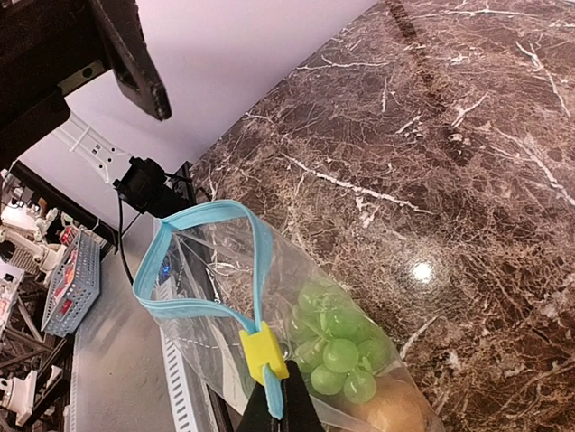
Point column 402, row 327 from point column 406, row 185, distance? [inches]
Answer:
6
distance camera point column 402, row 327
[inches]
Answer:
9
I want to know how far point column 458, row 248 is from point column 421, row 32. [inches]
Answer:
17
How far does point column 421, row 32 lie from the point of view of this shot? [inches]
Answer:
18
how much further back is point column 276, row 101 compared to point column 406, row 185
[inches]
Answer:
13
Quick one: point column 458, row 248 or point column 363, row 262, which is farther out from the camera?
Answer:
point column 363, row 262
